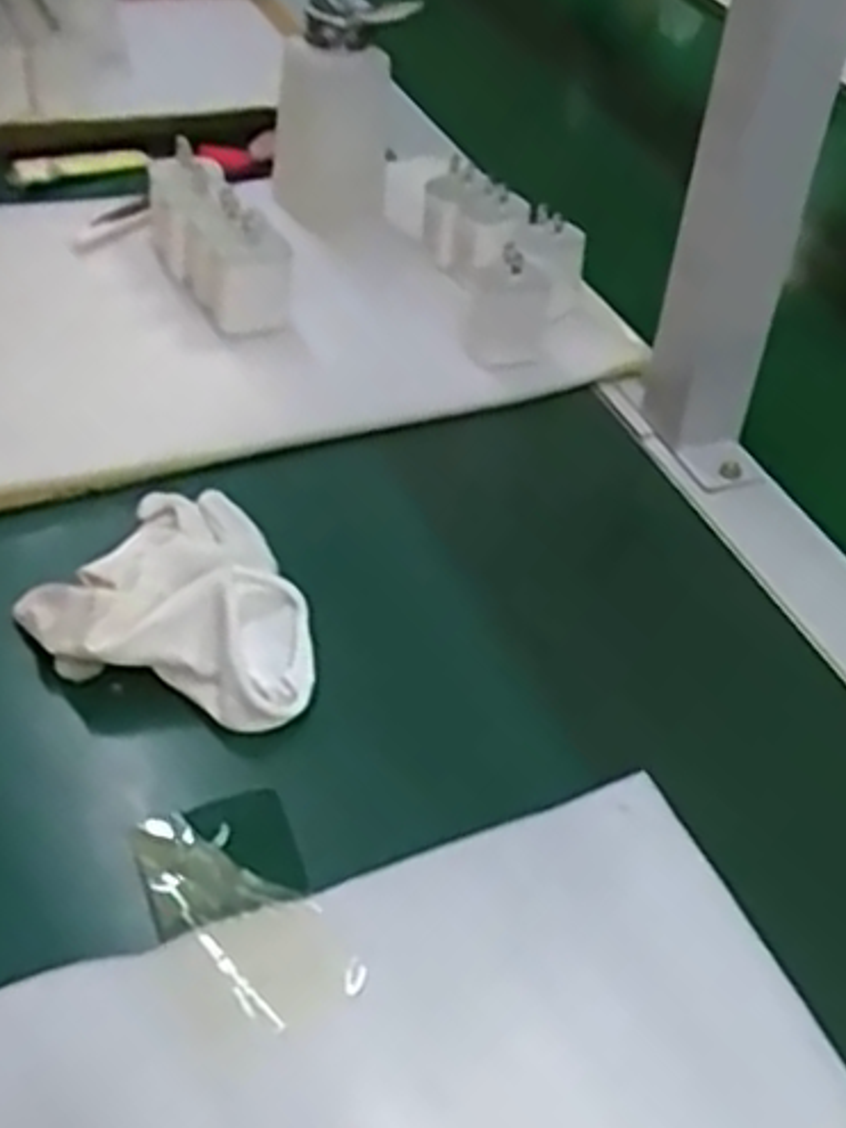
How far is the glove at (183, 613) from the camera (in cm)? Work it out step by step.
Endpoints: (137, 507), (303, 713)
True size ≈ 10.8 cm
Apparent size = sqrt((303 - 137)^2 + (713 - 507)^2) = 265 px
Focal length ≈ 1310 px
Distance = focal length * true size / apparent size = 1310 * 10.8 / 265 = 53.4 cm
